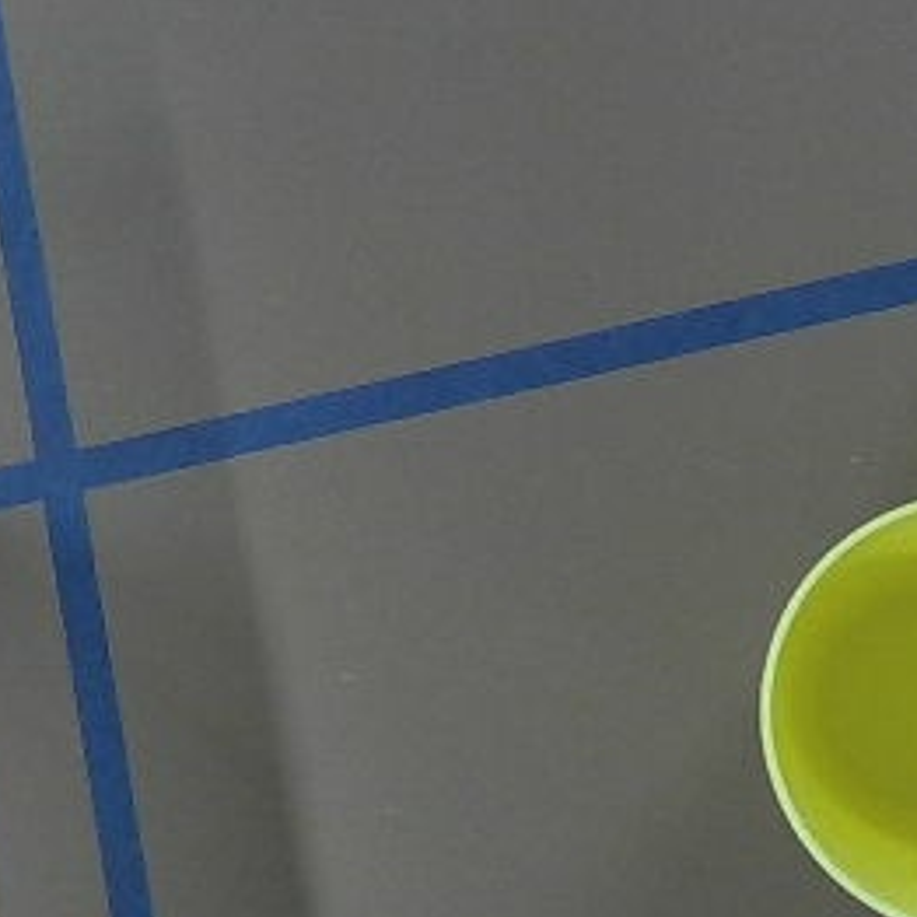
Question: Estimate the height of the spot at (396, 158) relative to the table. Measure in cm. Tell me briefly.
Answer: The spot at (396, 158) is 0 centimeters above the table.

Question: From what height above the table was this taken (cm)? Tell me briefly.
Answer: The camera is 37 centimeters above the table.

